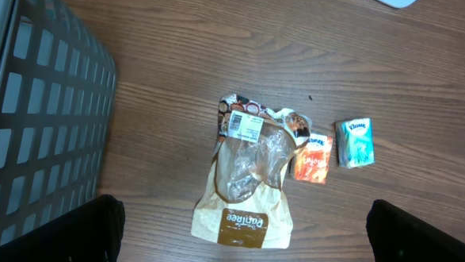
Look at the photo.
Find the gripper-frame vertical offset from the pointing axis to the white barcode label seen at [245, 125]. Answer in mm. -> down by 102 mm
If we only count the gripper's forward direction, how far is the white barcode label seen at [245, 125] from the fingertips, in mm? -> 265 mm
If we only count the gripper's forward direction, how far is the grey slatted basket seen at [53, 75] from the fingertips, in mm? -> 132 mm
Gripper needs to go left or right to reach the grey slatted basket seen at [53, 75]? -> left
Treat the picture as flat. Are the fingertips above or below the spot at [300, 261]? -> above
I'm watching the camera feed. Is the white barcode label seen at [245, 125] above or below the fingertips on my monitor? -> above
